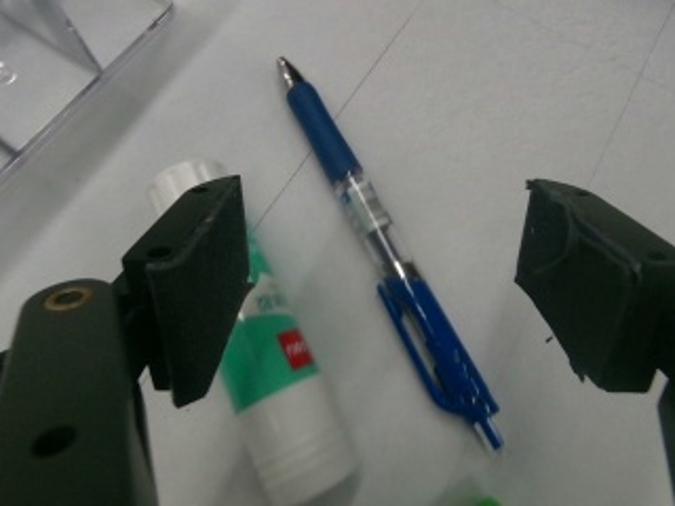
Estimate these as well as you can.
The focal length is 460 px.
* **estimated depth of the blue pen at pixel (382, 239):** 14 centimeters
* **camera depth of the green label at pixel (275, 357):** 12 centimeters
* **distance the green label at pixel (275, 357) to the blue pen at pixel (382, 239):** 5 centimeters
